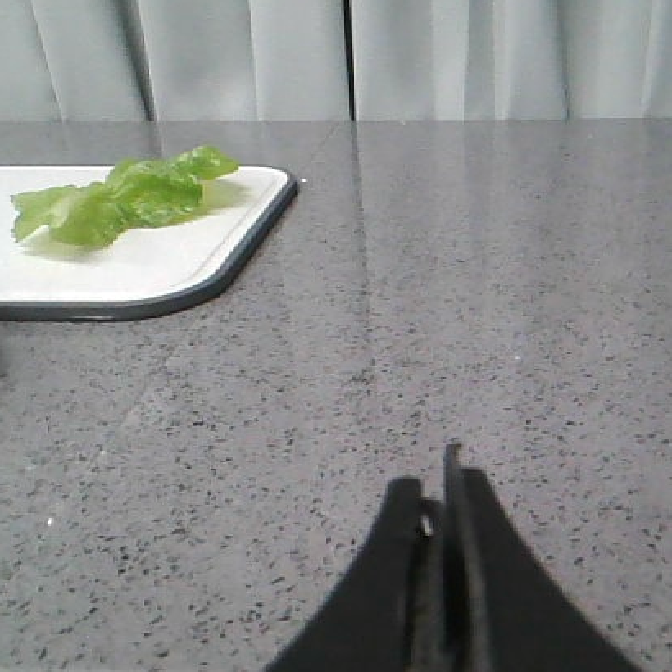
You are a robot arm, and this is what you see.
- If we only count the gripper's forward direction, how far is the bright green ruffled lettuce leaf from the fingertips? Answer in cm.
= 38.0
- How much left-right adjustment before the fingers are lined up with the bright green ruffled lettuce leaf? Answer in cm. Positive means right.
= -17.2
